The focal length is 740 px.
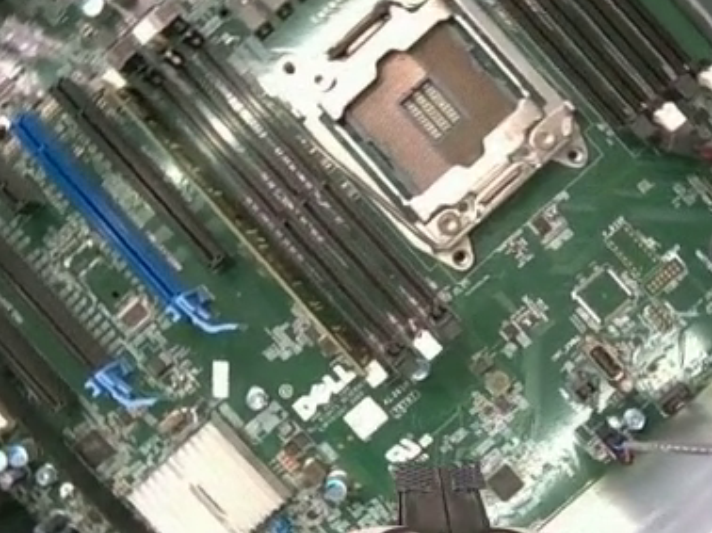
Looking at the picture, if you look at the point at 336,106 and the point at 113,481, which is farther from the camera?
the point at 113,481

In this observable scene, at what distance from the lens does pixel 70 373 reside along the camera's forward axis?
292mm

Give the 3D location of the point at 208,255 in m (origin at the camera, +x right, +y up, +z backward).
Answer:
(-0.054, 0.004, -0.275)

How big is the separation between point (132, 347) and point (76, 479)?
0.175 ft

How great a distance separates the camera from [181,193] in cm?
28.4

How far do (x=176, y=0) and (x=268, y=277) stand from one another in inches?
4.30

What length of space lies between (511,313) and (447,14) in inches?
4.39

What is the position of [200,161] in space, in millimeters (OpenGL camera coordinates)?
(-58, 39, -281)

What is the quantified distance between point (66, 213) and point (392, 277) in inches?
5.00

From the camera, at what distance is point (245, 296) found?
0.283 metres

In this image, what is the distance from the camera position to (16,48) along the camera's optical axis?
289 mm

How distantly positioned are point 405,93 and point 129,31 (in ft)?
0.352

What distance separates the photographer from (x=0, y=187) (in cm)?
28.2

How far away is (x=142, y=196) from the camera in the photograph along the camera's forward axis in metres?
0.278

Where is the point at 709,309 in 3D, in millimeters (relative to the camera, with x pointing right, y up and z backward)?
(130, -16, -265)

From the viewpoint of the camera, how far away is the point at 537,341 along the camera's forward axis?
0.272 m

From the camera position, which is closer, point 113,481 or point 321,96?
point 321,96

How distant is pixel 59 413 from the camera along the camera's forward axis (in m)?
0.292

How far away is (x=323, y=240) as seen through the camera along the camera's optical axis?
278 millimetres

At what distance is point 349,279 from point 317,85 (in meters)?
0.072

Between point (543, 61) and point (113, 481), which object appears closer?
point (543, 61)
